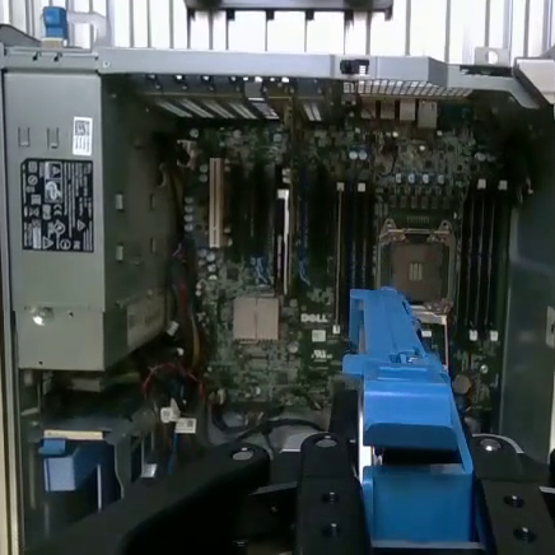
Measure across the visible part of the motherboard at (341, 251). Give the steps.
Actual span ≈ 32.3 cm
Opposite edges: (182, 239), (504, 265)
Span in pixels = √((504 - 182)² + (265 - 239)²) = 323 px
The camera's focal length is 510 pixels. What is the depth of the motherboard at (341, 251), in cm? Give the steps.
Depth = focal length × actual span / span in pixels = 510 × 32.3 / 323 = 51.0 cm
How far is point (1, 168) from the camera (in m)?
0.35
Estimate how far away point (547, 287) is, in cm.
41.0
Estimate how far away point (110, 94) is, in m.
0.36
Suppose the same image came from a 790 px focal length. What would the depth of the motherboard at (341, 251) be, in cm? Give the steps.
Depth = focal length × actual span / span in pixels = 790 × 32.3 / 323 = 79.0 cm
